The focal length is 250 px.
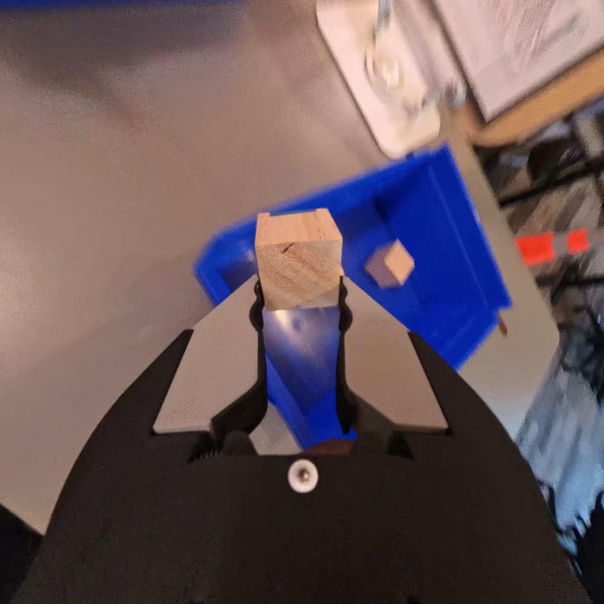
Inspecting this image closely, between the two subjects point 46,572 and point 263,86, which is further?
point 263,86

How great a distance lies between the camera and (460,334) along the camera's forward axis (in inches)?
11.71

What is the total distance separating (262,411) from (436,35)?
0.37 meters

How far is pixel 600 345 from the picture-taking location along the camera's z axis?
219.4 cm

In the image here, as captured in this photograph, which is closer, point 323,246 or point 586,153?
point 323,246

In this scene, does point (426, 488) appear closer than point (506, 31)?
Yes

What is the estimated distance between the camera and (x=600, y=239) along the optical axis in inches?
48.22

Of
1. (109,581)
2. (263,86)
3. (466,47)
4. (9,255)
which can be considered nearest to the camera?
(109,581)

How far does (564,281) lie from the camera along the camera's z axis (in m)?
2.25

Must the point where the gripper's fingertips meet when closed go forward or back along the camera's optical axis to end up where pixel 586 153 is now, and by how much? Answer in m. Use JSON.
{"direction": "forward", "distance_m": 0.358}

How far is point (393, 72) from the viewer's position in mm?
390

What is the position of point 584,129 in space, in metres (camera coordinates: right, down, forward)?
(0.551, -0.336, 0.494)

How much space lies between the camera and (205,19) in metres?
0.28

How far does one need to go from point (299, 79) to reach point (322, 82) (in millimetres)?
37

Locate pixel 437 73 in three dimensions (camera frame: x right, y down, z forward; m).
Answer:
(0.139, -0.235, 0.260)

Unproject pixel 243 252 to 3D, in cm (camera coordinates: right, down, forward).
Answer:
(-5.9, -5.0, 25.7)

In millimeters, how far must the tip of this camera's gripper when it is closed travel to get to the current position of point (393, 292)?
245

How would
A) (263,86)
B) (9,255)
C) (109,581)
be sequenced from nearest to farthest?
(109,581), (9,255), (263,86)

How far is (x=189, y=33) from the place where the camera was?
26.9 cm

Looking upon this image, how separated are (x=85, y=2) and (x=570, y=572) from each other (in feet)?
1.43

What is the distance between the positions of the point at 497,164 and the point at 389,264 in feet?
7.81

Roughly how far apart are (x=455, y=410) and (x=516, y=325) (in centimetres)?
58.2

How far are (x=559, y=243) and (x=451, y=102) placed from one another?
163.7 centimetres

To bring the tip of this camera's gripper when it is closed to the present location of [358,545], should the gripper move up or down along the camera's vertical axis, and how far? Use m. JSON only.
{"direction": "down", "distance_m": 0.054}

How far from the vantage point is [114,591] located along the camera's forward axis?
0.121 feet

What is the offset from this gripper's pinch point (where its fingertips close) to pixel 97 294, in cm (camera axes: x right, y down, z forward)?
(-17.4, 0.8, 6.3)

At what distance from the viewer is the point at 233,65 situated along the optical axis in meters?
0.29
